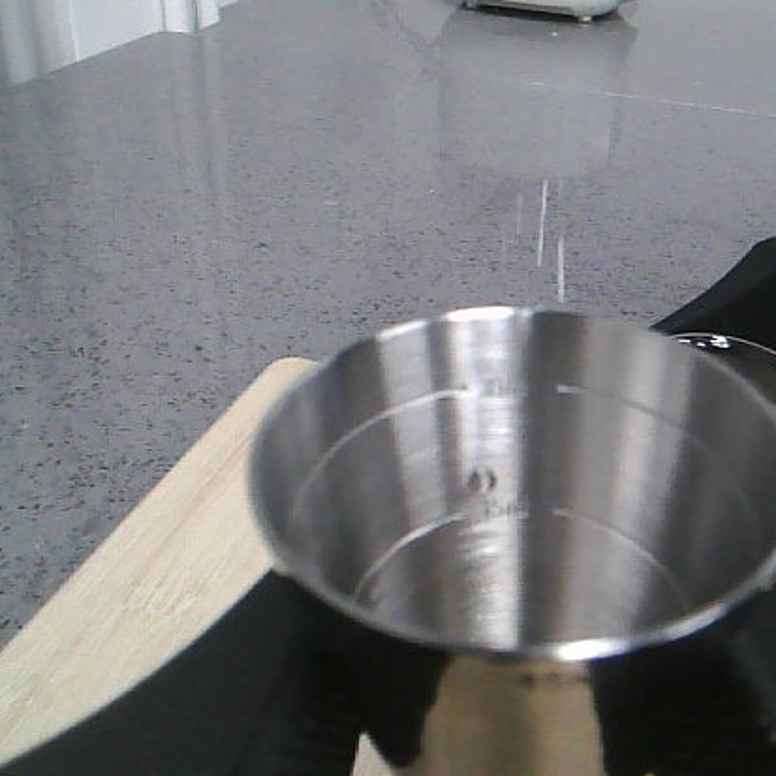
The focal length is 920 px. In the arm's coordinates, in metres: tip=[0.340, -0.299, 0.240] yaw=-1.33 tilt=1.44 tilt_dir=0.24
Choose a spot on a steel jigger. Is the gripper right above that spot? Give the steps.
Steel jigger: at (523, 485)
Where the gripper would land: (510, 550)
Gap right in the picture ≈ 0.001 m
Gap up in the picture ≈ -0.006 m (as if seen from straight overhead; perspective puts the point's pixel above the landing spot)
Picture right, in the arm's axes = (cos(yaw), sin(yaw)) = (cos(-1.33), sin(-1.33)) = (0.238, -0.971)
Picture up, in the arm's axes = (-sin(yaw), cos(yaw)) = (0.971, 0.238)
Move = gap right · picture right + gap up · picture up = 0.001 · (0.238, -0.971) + (-0.006) · (0.971, 0.238) = (-0.006, -0.002) m
New position = tip + move = (0.340, -0.299) + (-0.006, -0.002) = (0.334, -0.301) m
Distance to move = √((-0.006)² + (-0.002)²) = 0.006 m
Lined up (within 0.02 m)? 0.006 < 0.02, so yes
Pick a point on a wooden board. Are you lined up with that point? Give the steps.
Wooden board: at (119, 626)
Where the gripper would land: (510, 550)
Gap right in the picture ≈ -0.092 m
Gap up in the picture ≈ 0.079 m (as if seen from straight overhead; perspective puts the point's pixel below the landing spot)
Picture right, in the arm's axes = (cos(yaw), sin(yaw)) = (cos(-1.33), sin(-1.33)) = (0.238, -0.971)
Picture up, in the arm's axes = (-sin(yaw), cos(yaw)) = (0.971, 0.238)
Move = gap right · picture right + gap up · picture up = -0.092 · (0.238, -0.971) + 0.079 · (0.971, 0.238) = (0.055, 0.108) m
New position = tip + move = (0.340, -0.299) + (0.055, 0.108) = (0.395, -0.191) m
Distance to move = √(0.055² + 0.108²) = 0.121 m
Lined up (within 0.02 m)? 0.121 ≥ 0.02, so no
